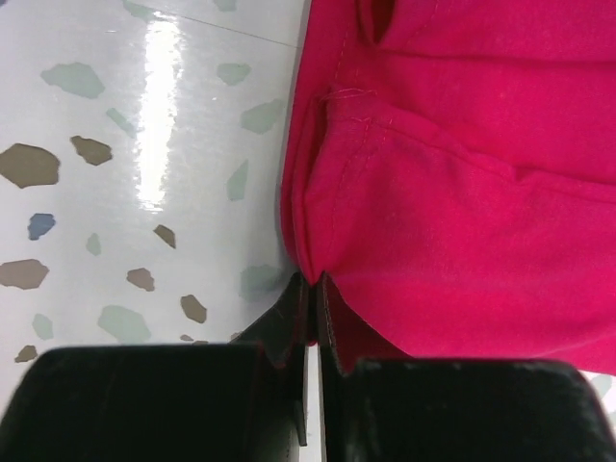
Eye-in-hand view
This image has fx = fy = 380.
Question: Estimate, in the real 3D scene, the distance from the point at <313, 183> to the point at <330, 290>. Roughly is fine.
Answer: 38 mm

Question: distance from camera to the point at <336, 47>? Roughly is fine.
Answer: 121 mm

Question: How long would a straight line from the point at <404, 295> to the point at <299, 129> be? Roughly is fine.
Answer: 78 mm

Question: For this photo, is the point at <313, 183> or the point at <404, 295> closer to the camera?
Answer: The point at <313, 183>

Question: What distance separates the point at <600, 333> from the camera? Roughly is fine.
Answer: 174 mm

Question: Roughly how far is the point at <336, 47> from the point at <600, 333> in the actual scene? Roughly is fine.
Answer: 173 mm

